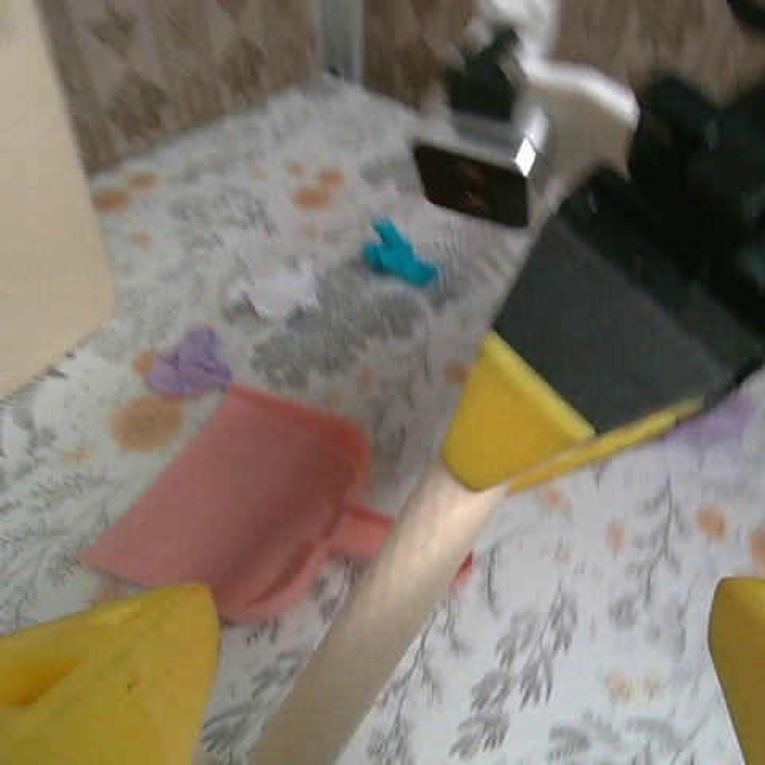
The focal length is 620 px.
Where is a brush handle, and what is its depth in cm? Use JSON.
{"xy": [431, 541], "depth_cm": 16.0}
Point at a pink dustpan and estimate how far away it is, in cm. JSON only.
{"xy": [249, 510], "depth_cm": 37.2}
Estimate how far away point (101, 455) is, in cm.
38.7
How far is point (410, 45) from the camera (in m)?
0.76
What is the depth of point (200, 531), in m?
0.36
